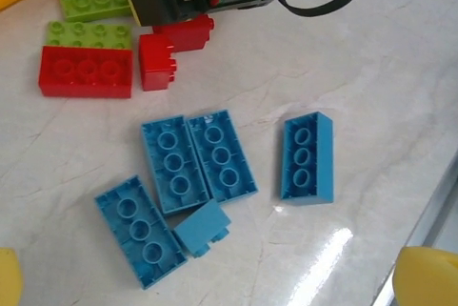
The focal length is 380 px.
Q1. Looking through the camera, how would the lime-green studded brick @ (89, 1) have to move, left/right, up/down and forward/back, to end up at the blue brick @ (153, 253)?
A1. 6.1 cm to the right, then 17.9 cm down, then 6.8 cm back

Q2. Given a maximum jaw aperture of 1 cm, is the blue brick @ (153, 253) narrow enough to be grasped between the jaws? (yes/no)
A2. No

